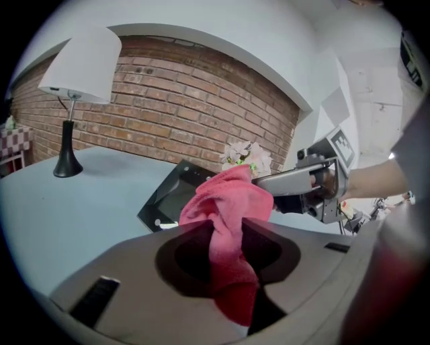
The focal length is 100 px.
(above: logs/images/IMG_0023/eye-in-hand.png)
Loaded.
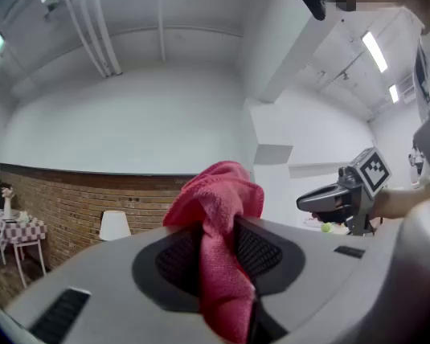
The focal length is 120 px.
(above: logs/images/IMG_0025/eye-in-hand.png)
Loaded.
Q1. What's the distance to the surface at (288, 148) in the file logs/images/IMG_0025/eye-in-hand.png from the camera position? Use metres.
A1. 1.032

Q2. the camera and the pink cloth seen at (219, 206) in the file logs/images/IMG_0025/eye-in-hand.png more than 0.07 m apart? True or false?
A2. true

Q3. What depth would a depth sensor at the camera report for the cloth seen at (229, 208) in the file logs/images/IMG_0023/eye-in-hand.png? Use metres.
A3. 0.096

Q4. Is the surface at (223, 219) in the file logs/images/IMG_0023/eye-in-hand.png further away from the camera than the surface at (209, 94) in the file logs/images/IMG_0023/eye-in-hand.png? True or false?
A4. false

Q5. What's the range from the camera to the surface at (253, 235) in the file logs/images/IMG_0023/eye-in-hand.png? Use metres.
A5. 0.074

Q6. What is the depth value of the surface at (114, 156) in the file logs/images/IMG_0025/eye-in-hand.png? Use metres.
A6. 0.881

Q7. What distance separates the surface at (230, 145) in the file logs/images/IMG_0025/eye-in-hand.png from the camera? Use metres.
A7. 1.125

